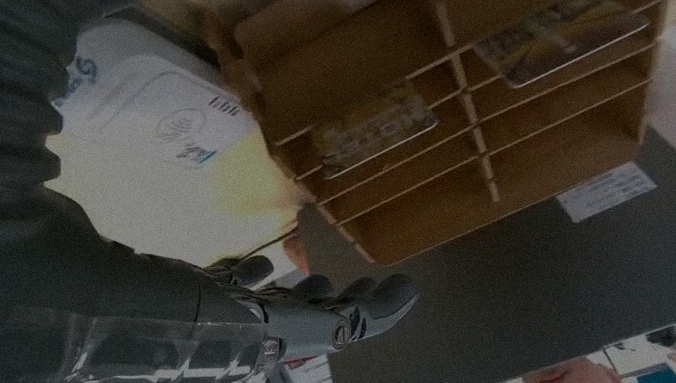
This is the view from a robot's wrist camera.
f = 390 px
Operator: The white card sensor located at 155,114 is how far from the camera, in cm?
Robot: ~22 cm
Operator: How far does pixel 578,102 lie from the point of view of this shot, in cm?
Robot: ~24 cm
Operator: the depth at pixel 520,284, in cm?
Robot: ~35 cm
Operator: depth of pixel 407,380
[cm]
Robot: ~36 cm
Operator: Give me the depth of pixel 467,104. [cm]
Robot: ~21 cm
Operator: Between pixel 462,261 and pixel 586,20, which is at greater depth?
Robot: Pixel 462,261
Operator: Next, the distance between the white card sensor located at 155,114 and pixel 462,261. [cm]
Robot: ~30 cm
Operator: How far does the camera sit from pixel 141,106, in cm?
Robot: ~21 cm
